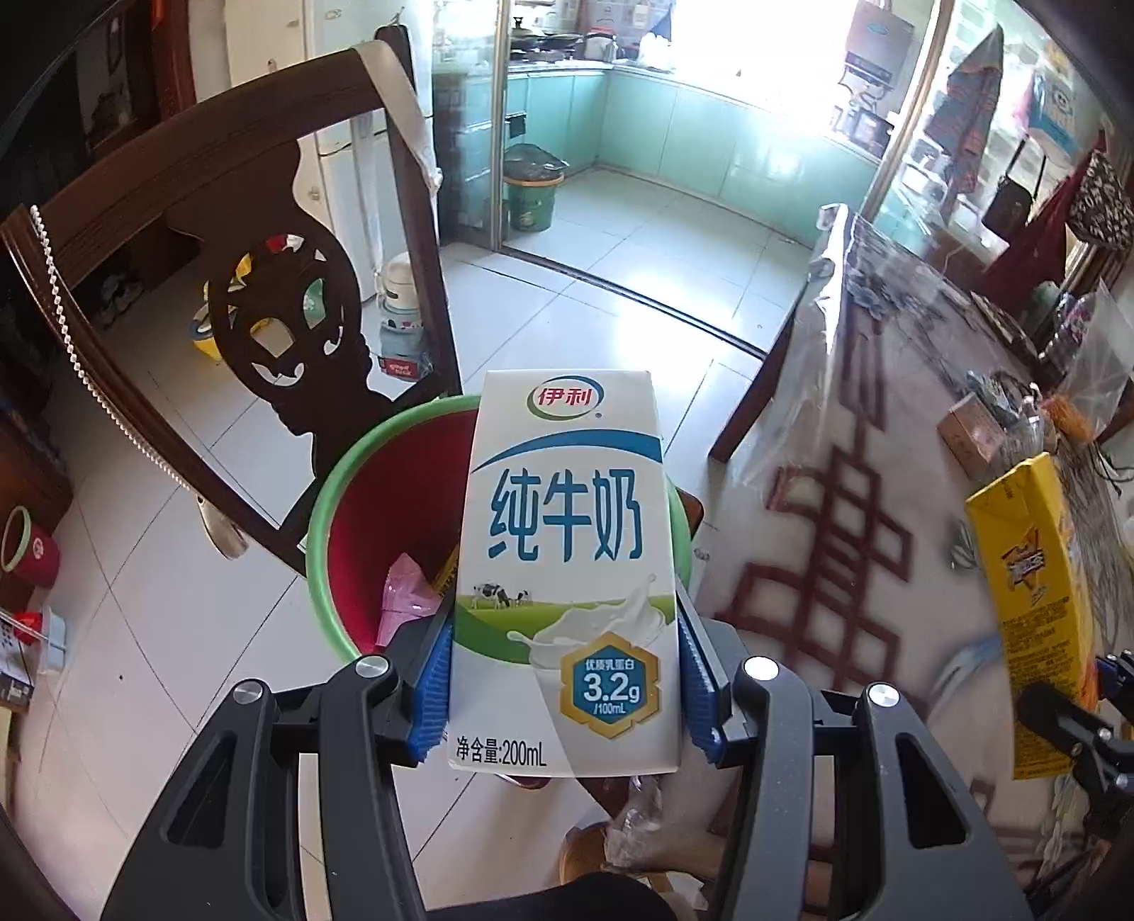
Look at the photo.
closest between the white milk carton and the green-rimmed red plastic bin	The white milk carton.
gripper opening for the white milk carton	0.050 meters.
